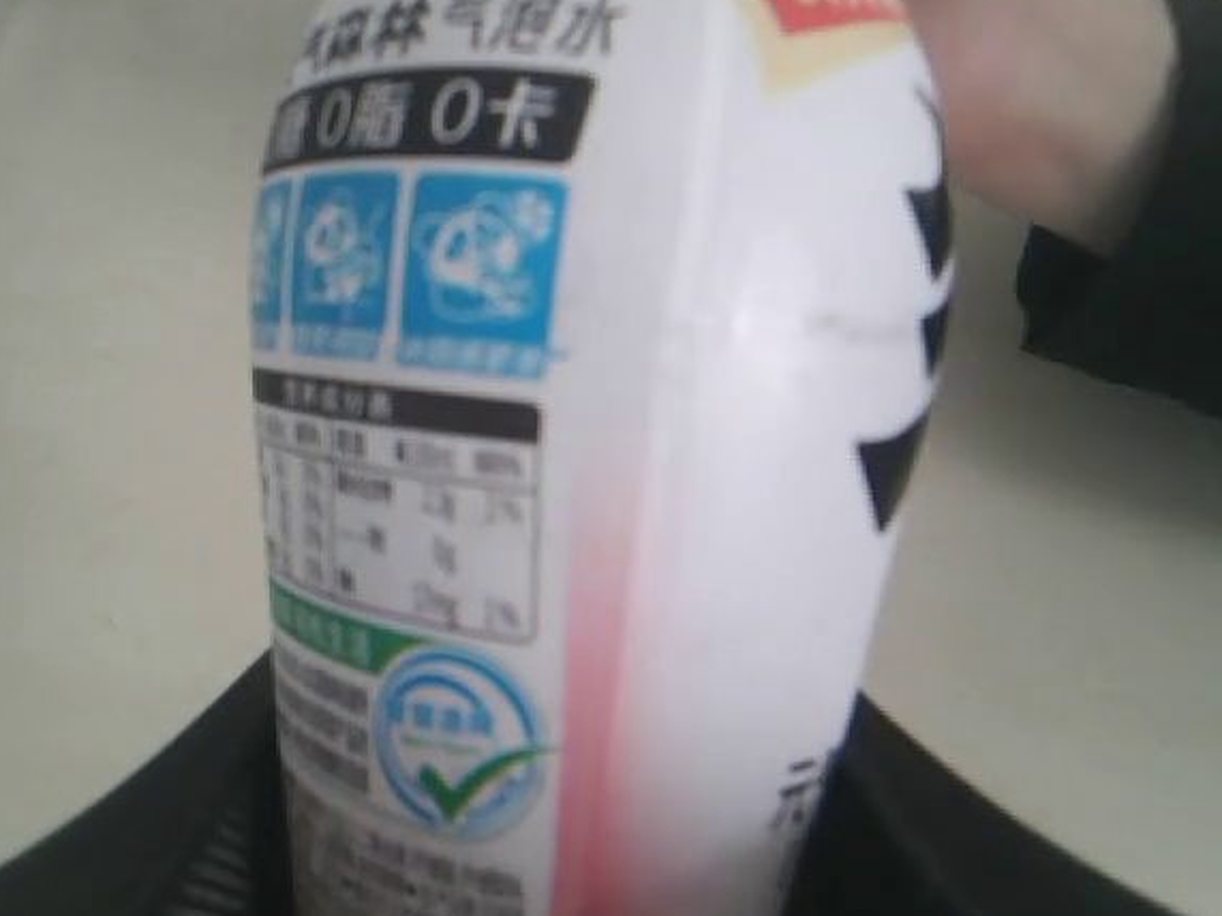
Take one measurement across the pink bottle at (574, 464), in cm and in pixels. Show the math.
True size ≈ 5.3 cm
Edge pixels: (260, 464), (912, 464)
Size in the image = 912 − 260 = 652 px
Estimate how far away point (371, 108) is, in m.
0.08
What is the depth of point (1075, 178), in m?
0.23
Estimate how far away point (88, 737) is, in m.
0.30
